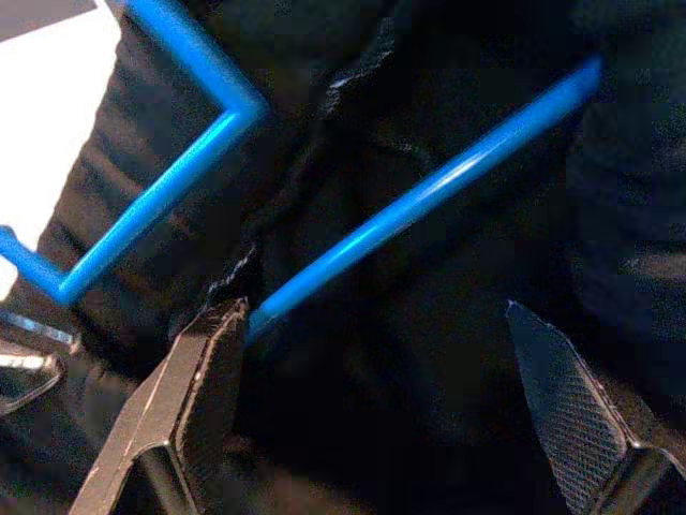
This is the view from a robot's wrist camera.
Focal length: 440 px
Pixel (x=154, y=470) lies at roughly 2.6 inches from the camera.
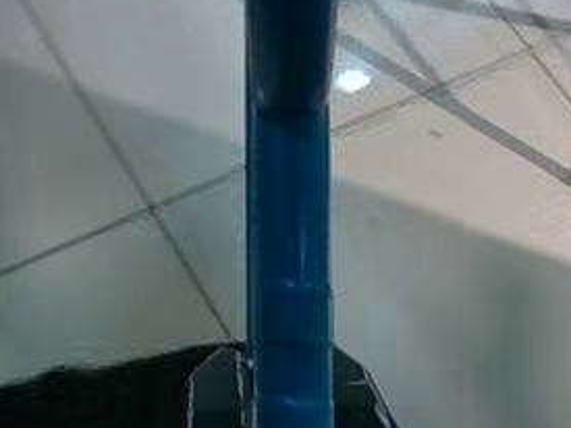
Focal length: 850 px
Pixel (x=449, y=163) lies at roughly 39.6 inches from the camera.
